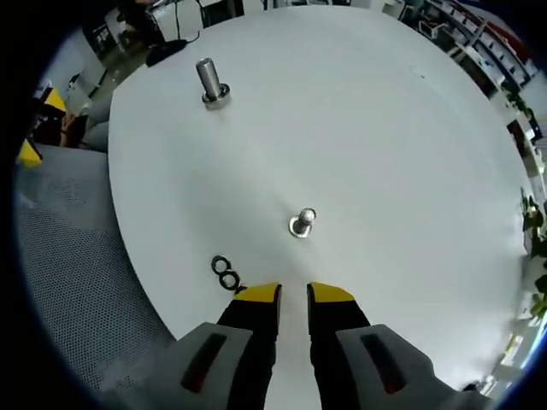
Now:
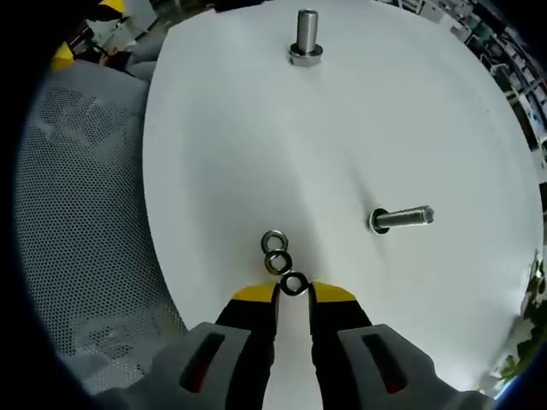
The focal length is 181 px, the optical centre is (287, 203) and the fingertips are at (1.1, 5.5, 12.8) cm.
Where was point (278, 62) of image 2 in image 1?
[196, 111]
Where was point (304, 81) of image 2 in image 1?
[220, 122]
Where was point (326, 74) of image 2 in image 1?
[237, 110]
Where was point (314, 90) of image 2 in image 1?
[228, 129]
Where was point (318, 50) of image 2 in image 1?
[225, 91]
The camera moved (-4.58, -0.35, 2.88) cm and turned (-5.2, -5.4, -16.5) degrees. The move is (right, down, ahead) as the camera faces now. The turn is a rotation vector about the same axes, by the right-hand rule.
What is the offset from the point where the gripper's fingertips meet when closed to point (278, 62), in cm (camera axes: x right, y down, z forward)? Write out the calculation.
In image 1: (196, 111)
Lens distortion: too large to triangulate
Depth ≈ 15.3 cm
Right of the camera ≈ -1.0 cm
Down from the camera ≈ -15.4 cm
Offset = (right, down, depth) - fingertips = (-1.0, -15.4, 15.3) - (1.1, 5.5, 12.8) = (-2.1, -20.9, 2.5) cm
Is that point where the fingertips would close? no
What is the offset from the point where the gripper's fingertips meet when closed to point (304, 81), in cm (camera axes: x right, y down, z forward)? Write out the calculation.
In image 1: (220, 122)
Lens distortion: too large to triangulate
Depth ≈ 14.7 cm
Right of the camera ≈ 1.7 cm
Down from the camera ≈ -11.9 cm
Offset = (right, down, depth) - fingertips = (1.7, -11.9, 14.7) - (1.1, 5.5, 12.8) = (0.6, -17.4, 1.9) cm
Is that point where the fingertips would close? no
